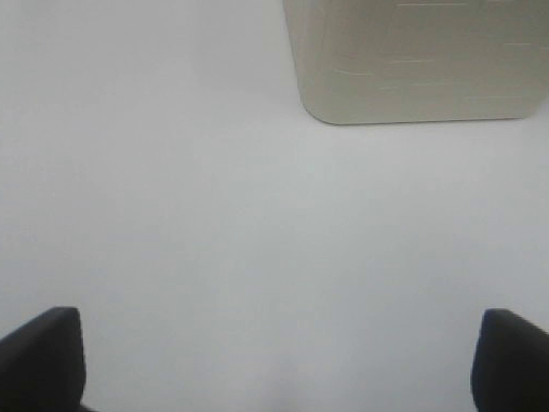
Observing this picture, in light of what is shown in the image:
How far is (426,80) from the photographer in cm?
41.2

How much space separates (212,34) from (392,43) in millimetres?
196

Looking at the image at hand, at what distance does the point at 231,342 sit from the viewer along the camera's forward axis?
0.350 m

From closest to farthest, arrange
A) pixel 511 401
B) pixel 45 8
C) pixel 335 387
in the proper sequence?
1. pixel 511 401
2. pixel 335 387
3. pixel 45 8

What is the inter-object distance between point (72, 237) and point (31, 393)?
30.1cm

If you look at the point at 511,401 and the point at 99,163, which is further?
the point at 99,163

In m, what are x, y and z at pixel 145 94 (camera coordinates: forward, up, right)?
(0.458, 0.094, -0.109)

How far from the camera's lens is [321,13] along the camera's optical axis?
0.361 metres

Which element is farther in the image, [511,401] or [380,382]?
[380,382]

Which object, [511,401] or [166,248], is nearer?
[511,401]

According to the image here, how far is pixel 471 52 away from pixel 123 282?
0.960 feet

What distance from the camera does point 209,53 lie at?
48.9 centimetres

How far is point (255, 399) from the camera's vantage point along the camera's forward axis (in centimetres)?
33.2

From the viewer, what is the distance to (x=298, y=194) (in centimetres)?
41.5

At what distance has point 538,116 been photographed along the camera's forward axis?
479 millimetres

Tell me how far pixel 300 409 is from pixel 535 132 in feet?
1.024

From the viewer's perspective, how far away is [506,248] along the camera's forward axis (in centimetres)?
40.3

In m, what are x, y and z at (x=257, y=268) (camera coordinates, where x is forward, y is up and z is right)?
(0.379, -0.044, -0.012)

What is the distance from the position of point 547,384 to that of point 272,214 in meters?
0.316

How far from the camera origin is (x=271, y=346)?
350 mm

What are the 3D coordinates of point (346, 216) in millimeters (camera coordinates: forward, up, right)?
(408, -8, 54)

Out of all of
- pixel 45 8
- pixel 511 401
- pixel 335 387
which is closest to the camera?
pixel 511 401

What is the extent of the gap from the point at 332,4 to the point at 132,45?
21.6cm
